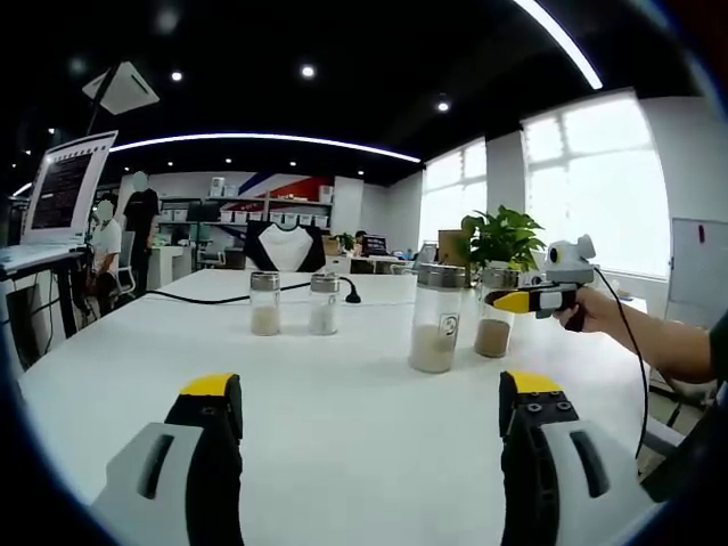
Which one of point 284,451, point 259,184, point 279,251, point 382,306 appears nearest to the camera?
point 284,451

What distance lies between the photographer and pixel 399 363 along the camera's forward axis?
0.273 metres

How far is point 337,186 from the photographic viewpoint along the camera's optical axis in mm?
5199

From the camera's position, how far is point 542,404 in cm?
6.3

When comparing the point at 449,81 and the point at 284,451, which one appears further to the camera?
the point at 449,81

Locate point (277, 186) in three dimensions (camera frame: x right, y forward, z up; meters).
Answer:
(-2.007, 4.999, 1.983)

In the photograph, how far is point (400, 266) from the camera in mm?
2899

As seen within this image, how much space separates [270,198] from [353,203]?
1894 mm

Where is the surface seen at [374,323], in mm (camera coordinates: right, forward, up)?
(18, 430, -91)

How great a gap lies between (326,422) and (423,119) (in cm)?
365.9

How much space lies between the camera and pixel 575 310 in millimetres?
228

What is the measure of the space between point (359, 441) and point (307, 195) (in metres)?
5.547

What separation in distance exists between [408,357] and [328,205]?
16.989 ft

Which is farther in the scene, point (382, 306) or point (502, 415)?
point (382, 306)

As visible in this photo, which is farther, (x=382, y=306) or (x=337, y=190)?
(x=337, y=190)

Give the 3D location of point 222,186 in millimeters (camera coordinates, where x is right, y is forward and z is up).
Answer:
(-3058, 4252, 1846)

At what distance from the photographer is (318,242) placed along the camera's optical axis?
1.378 m

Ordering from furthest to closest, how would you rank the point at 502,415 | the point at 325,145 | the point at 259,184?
the point at 259,184 > the point at 325,145 > the point at 502,415

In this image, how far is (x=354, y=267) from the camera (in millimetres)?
3759

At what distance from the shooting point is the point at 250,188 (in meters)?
4.815

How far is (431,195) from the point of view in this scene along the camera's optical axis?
4.093m

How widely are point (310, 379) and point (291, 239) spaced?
116.4cm

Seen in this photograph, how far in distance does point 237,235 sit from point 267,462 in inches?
210.39
